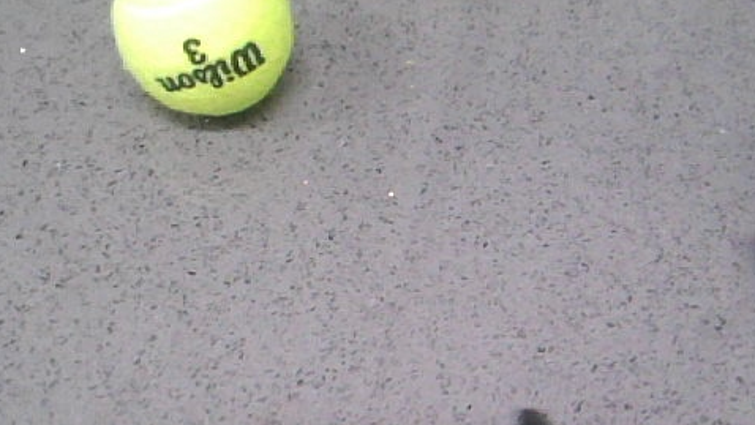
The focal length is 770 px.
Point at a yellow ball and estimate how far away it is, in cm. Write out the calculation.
Pixel: (201, 26)
Edge pixels: (116, 37), (292, 37)
Size in pixels = 292 - 116 = 176 px
Physical size ≈ 6.6 cm
Distance from the camera = focal length × physical size / size in pixels = 770 × 6.6 / 176 = 28.9 cm
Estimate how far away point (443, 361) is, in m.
0.292
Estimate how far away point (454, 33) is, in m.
0.374
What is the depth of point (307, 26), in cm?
36.3
